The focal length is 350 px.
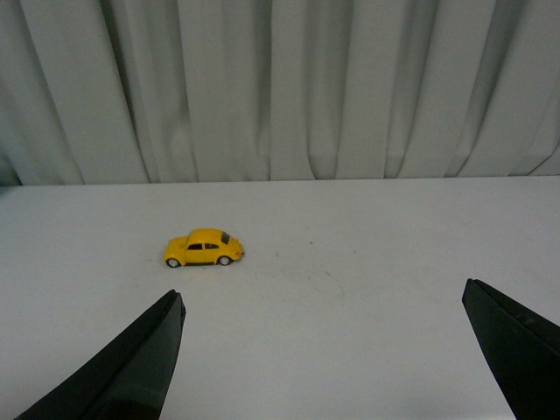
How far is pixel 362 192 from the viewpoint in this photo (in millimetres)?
705

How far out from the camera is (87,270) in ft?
1.659

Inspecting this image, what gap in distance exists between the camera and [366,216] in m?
0.631

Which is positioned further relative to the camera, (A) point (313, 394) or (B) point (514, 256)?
(B) point (514, 256)

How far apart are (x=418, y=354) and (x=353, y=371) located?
77mm

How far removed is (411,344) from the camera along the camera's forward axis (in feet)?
1.269

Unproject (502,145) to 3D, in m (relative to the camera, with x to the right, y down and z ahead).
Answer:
(0.415, -0.128, 0.645)

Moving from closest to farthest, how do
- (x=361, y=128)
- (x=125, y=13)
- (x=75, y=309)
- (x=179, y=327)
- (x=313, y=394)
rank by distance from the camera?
(x=179, y=327)
(x=313, y=394)
(x=75, y=309)
(x=125, y=13)
(x=361, y=128)

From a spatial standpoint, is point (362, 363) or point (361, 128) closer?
point (362, 363)

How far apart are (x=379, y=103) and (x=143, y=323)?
1.964 ft

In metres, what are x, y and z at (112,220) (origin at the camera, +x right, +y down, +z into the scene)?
(-0.303, 0.011, 0.625)

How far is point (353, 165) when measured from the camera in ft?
2.180

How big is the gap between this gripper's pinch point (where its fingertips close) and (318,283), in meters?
0.383

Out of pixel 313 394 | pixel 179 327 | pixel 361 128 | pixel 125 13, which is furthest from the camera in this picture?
pixel 361 128

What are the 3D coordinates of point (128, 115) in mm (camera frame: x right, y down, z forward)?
(-267, -174, 609)

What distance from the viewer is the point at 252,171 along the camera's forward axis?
675 millimetres

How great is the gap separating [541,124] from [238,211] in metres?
0.571

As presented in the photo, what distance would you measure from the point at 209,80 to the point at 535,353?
0.579 m

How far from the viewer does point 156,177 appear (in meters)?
0.688

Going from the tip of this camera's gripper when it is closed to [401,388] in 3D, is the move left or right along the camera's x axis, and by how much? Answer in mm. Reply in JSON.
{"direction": "right", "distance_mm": 111}

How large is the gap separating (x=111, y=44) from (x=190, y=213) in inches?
11.87

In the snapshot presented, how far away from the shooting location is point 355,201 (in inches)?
26.58

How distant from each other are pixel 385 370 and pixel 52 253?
51.4 centimetres

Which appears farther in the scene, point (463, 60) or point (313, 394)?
point (463, 60)

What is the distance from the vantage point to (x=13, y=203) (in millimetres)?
684

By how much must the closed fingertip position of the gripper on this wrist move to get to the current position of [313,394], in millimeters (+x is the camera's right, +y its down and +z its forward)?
(25, 153, 238)

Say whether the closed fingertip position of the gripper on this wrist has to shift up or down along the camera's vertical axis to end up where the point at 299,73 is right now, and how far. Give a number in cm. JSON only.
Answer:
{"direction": "up", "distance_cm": 24.8}
